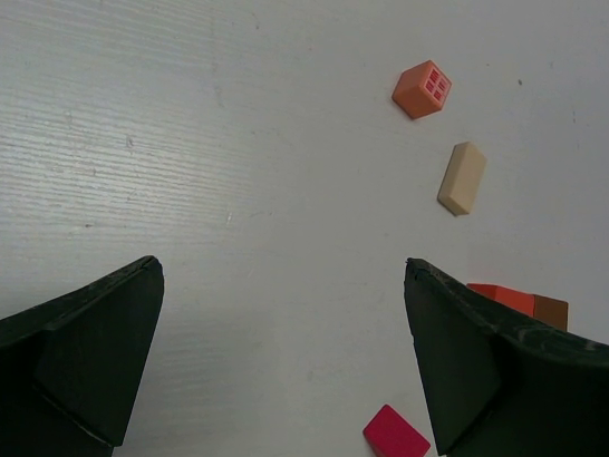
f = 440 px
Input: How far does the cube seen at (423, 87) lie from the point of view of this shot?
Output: 336 millimeters
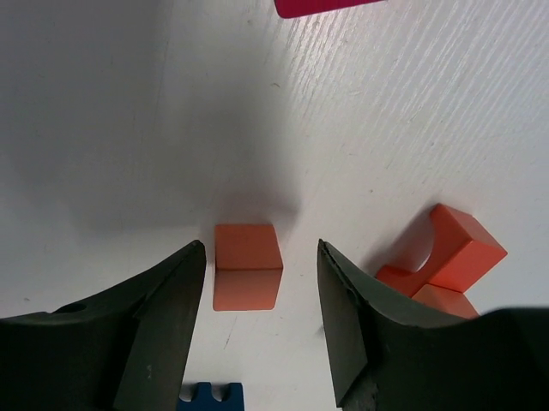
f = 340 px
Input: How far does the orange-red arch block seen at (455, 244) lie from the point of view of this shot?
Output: 164 millimeters
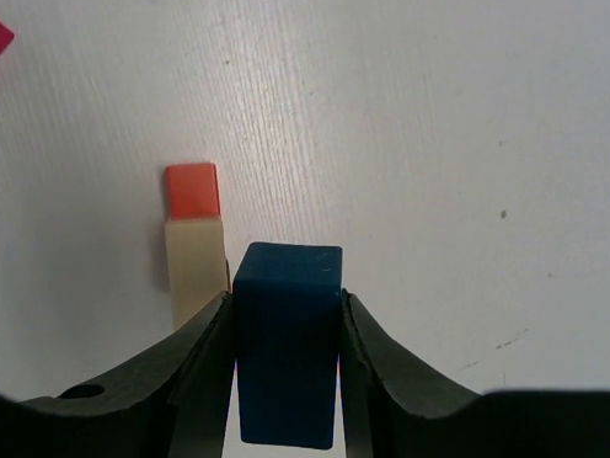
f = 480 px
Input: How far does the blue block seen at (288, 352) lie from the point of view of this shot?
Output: 144 millimeters
